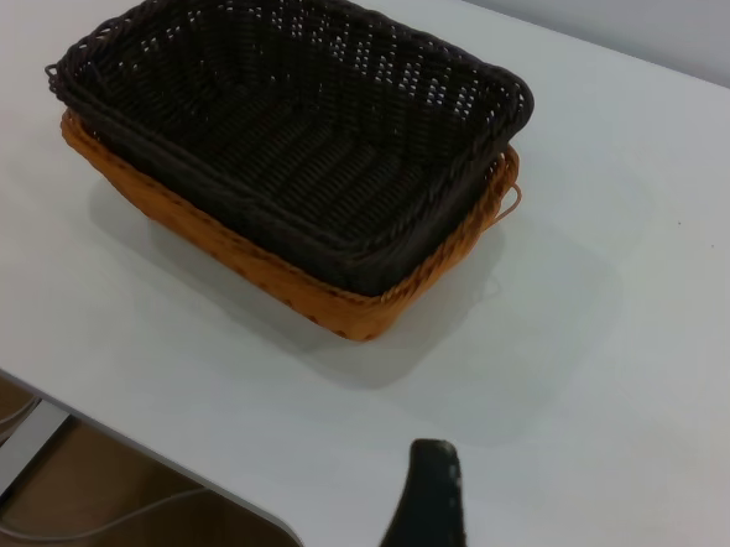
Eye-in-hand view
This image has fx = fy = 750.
Q1. camera to point (124, 235) distance pls
(in m) Roughly is fine. Reply in plain English.
A1. Maybe 0.59m.

Q2. How far does the camera sit from point (323, 314) (m)? Roughly is fine. Reply in plain English.
A2. Somewhere near 0.49m.

Q3. Depth estimate for point (83, 281), please. (in m) Roughly is fine. Reply in plain English.
A3. Close to 0.57m.

Q4. Which is nearer to us in this shot, point (431, 529) or point (577, 92)? Reply in plain English.
A4. Point (431, 529) is closest.

Q5. Distance from camera to point (110, 224): does it exceed 0.8m?
A5. nope

Q6. From the camera, how far is point (154, 316) (m)? Roughly is fine. Reply in plain English.
A6. 0.55m or so.

